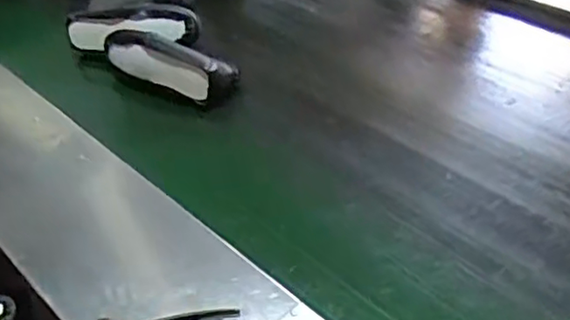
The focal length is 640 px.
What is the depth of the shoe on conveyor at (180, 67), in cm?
109.5
